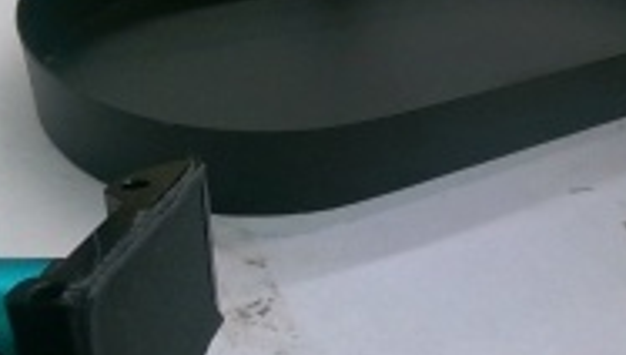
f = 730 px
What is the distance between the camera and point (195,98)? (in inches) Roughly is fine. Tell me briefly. 10 inches from the camera.
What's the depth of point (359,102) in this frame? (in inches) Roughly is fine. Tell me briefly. That's 10 inches.
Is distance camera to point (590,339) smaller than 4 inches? Nope.
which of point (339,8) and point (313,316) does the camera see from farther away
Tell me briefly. My answer is point (339,8).
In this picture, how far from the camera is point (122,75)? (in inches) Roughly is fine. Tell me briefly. Somewhere near 11 inches.
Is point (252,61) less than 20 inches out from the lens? Yep.
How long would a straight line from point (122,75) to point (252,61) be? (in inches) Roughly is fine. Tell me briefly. Around 2 inches, point to point.
